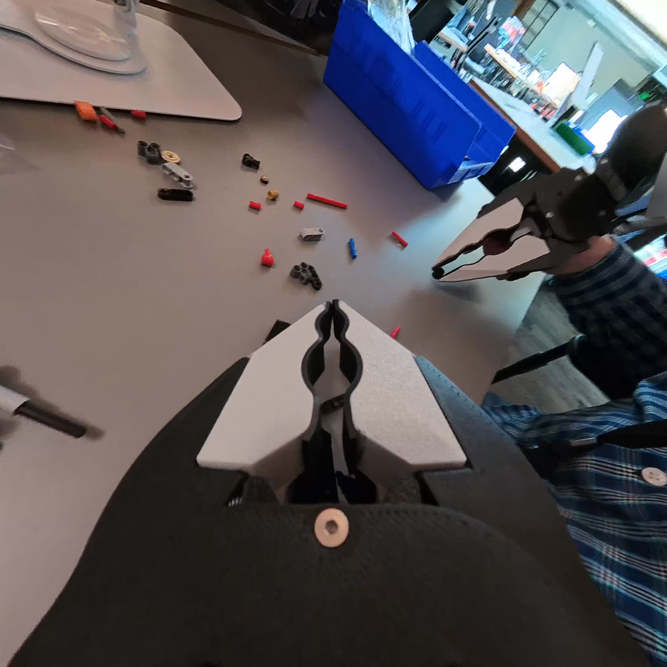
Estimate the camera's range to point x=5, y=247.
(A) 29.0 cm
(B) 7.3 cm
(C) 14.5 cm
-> C
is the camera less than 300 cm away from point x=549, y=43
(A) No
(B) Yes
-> A
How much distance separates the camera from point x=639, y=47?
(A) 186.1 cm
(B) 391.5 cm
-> B
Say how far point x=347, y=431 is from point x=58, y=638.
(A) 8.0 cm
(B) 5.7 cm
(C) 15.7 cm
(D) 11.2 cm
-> B
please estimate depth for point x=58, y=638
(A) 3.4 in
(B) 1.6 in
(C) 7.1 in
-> B
